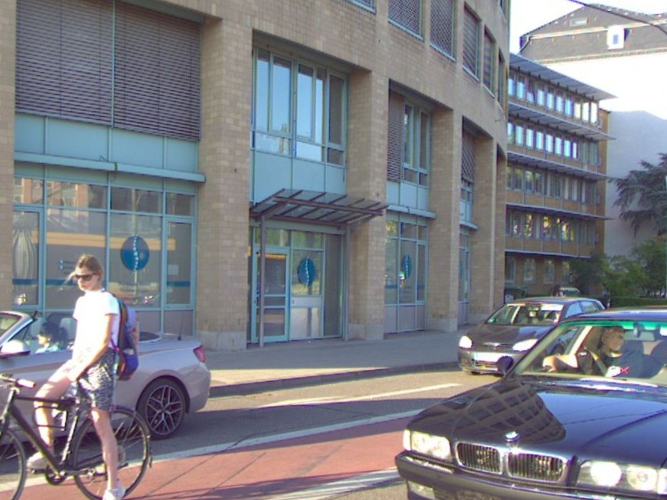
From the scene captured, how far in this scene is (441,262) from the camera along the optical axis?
84.2 ft

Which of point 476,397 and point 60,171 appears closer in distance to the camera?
point 476,397

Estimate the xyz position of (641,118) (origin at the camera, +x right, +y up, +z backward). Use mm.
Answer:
(24764, 10276, -70634)

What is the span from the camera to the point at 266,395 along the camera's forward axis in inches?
448

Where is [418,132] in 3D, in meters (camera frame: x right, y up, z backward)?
(2.52, 3.48, -25.17)

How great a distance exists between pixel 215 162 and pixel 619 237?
60.1 meters

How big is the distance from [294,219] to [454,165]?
27.2 feet

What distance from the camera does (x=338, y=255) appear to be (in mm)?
21110

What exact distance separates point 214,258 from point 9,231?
474 centimetres

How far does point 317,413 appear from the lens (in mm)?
9654

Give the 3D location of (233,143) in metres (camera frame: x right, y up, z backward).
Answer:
(-2.13, 2.18, -16.61)

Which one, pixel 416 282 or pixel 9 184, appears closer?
pixel 9 184

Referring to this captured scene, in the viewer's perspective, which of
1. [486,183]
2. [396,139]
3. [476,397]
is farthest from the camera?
[486,183]

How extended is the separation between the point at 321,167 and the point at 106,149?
6.67m

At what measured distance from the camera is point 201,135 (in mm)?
16695

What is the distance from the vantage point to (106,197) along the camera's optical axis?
1831 cm

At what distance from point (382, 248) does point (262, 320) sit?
4904 mm

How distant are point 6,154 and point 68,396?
29.2 ft

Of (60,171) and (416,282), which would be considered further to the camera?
(416,282)

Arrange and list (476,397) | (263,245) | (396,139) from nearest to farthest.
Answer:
1. (476,397)
2. (263,245)
3. (396,139)

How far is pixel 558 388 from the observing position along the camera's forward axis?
5255 mm

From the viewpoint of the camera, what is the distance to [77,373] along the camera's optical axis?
204 inches

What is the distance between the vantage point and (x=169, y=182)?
53.0 ft
